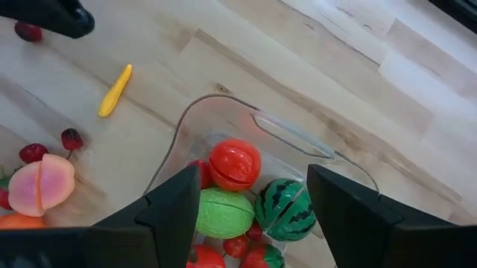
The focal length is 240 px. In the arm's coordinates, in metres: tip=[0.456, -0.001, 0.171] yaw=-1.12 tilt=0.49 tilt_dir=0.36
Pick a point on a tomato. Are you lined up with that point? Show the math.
Tomato: pixel (234, 159)
Where the gripper would land: (242, 168)
Gap right in the picture ≈ -0.008 m
Gap up in the picture ≈ 0.008 m
Picture right, in the arm's axes = (cos(yaw), sin(yaw)) = (cos(-1.12), sin(-1.12)) = (0.436, -0.900)
Picture up, in the arm's axes = (-sin(yaw), cos(yaw)) = (0.900, 0.436)
Move = gap right × picture right + gap up × picture up = -0.008 × (0.436, -0.900) + 0.008 × (0.900, 0.436) = (0.004, 0.011) m
Target = tip + move = (0.456, -0.001) + (0.004, 0.011) = (0.460, 0.010) m
Distance to move = √(0.004² + 0.011²) = 0.012 m
Lined up (within 0.02 m)? 0.012 < 0.02, so yes
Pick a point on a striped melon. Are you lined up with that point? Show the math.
Striped melon: pixel (284, 209)
Where the gripper would land: (242, 168)
Gap right in the picture ≈ 0.038 m
Gap up in the picture ≈ -0.038 m
Picture right, in the arm's axes = (cos(yaw), sin(yaw)) = (cos(-1.12), sin(-1.12)) = (0.436, -0.900)
Picture up, in the arm's axes = (-sin(yaw), cos(yaw)) = (0.900, 0.436)
Move = gap right × picture right + gap up × picture up = 0.038 × (0.436, -0.900) + (-0.038) × (0.900, 0.436) = (-0.018, -0.051) m
Target = tip + move = (0.456, -0.001) + (-0.018, -0.051) = (0.438, -0.052) m
Distance to move = √((-0.018)² + (-0.051)²) = 0.054 m
Lined up (within 0.02 m)? 0.054 ≥ 0.02, so no
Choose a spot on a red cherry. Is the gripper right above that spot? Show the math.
Red cherry: pixel (33, 151)
Where the gripper would land: (242, 168)
Gap right in the picture ≈ -0.210 m
Gap up in the picture ≈ 0.015 m
Picture right, in the arm's axes = (cos(yaw), sin(yaw)) = (cos(-1.12), sin(-1.12)) = (0.436, -0.900)
Picture up, in the arm's axes = (-sin(yaw), cos(yaw)) = (0.900, 0.436)
Move = gap right × picture right + gap up × picture up = -0.210 × (0.436, -0.900) + 0.015 × (0.900, 0.436) = (-0.078, 0.196) m
Target = tip + move = (0.456, -0.001) + (-0.078, 0.196) = (0.378, 0.195) m
Distance to move = √((-0.078)² + 0.196²) = 0.211 m
Lined up (within 0.02 m)? 0.211 ≥ 0.02, so no
